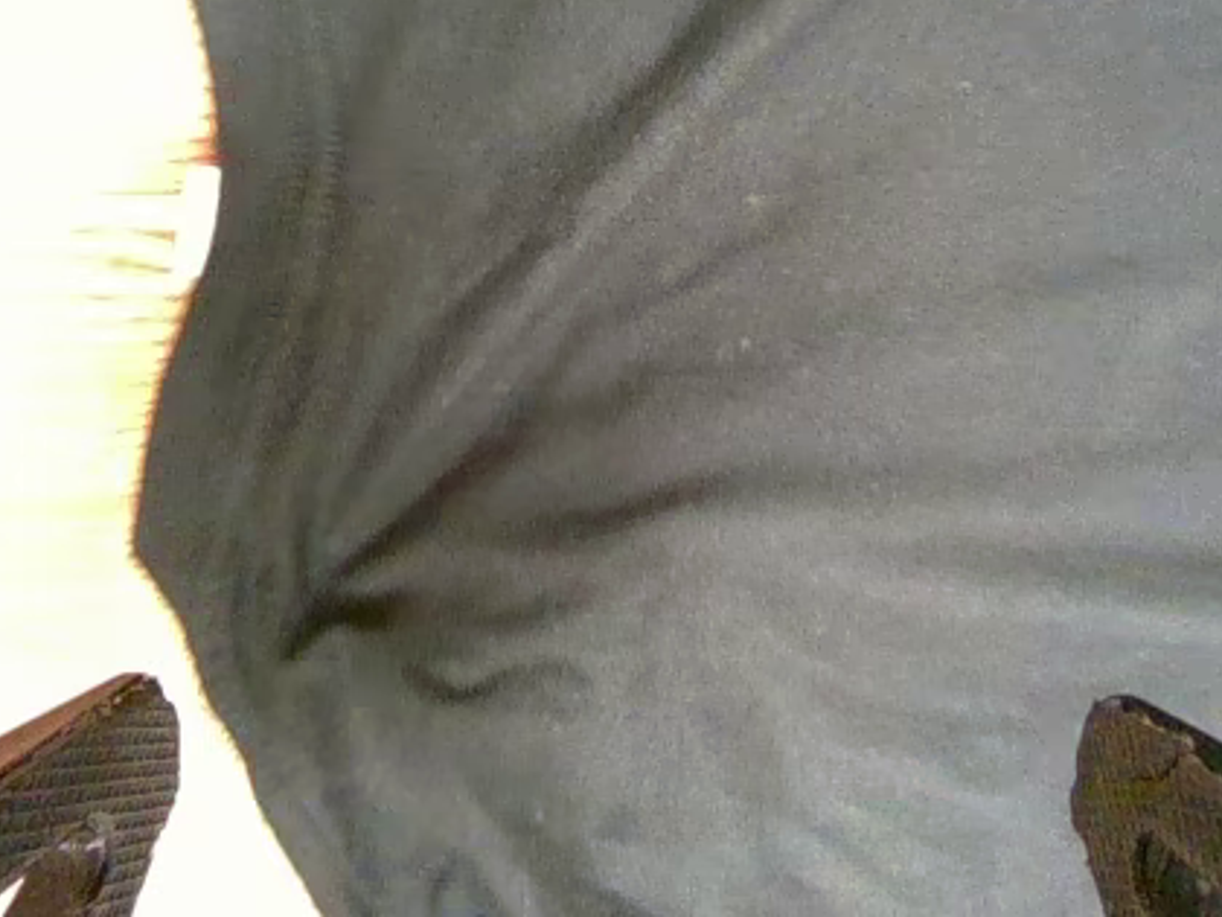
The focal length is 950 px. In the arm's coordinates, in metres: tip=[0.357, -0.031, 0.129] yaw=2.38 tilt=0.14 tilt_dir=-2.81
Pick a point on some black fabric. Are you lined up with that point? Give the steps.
Black fabric: at (865, 362)
Going straight down, the gripper lands at: (591, 343)
Error right in the image ≈ 0.068 m
Error up in the image ≈ -0.006 m
Image right, in the arm's axes = (cos(yaw), sin(yaw)) = (cos(2.38), sin(2.38)) = (-0.724, 0.690)
Image up, in the arm's axes = (-sin(yaw), cos(yaw)) = (-0.690, -0.724)
Move = error right · image right + error up · image up = 0.068 · (-0.724, 0.690) + (-0.006) · (-0.690, -0.724) = (-0.045, 0.051) m
Goal = tip + move = (0.357, -0.031) + (-0.045, 0.051) = (0.312, 0.020) m
Distance to move = √((-0.045)² + 0.051²) = 0.068 m
Lined up (within 0.02 m)? 0.068 ≥ 0.02, so no
